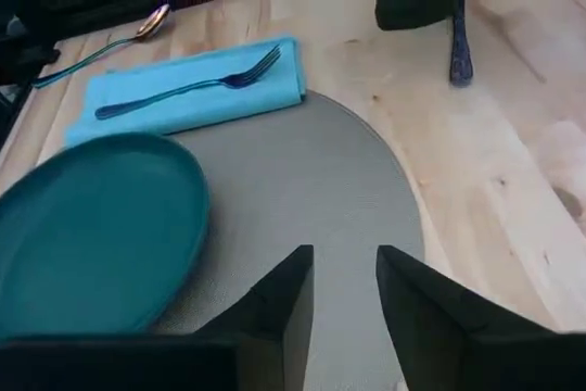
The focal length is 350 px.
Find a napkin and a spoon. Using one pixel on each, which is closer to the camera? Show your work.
Napkin: at (212, 104), depth ≈ 33.6 cm
Spoon: at (153, 23), depth ≈ 45.8 cm
Compare the depths: 33.6 < 45.8
Closer: napkin
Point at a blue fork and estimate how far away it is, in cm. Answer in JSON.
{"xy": [238, 80], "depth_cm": 35.2}
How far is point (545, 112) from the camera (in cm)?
28.1
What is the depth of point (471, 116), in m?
0.291
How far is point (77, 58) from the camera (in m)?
0.465
